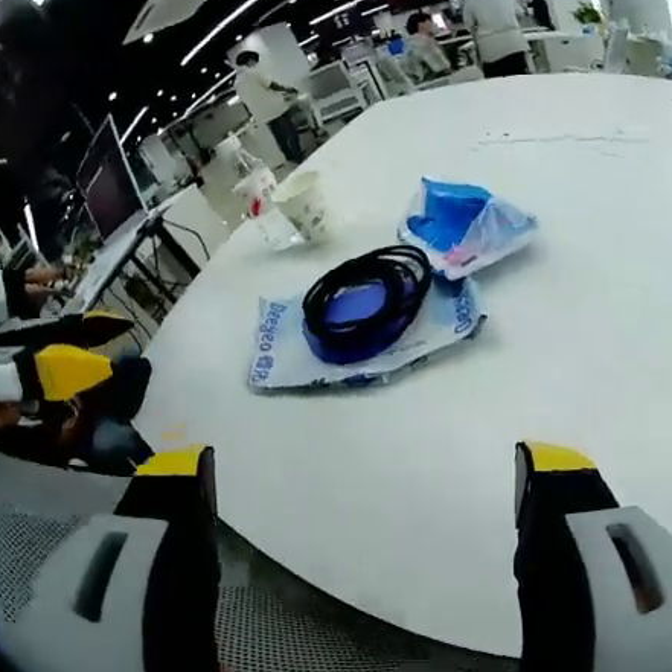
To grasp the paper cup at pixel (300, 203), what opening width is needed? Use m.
0.050 m

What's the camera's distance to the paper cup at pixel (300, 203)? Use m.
0.353 m

